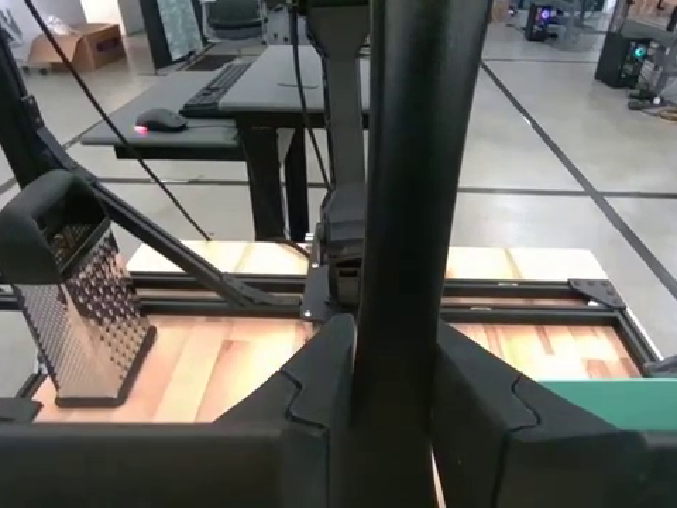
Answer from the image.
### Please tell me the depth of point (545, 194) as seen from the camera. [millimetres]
About 2714 mm.

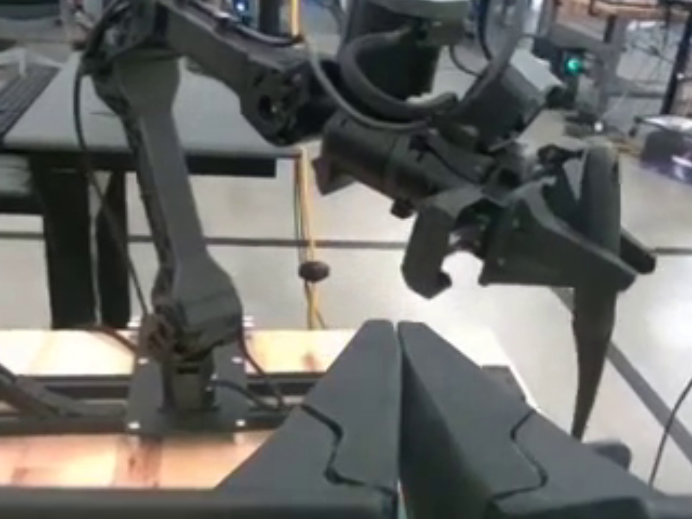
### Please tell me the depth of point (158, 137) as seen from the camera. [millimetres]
About 651 mm.

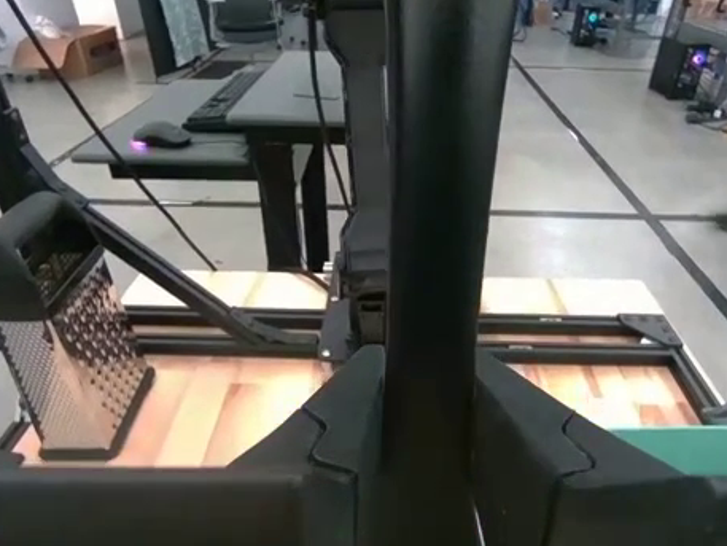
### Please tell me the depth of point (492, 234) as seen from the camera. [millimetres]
About 2595 mm.

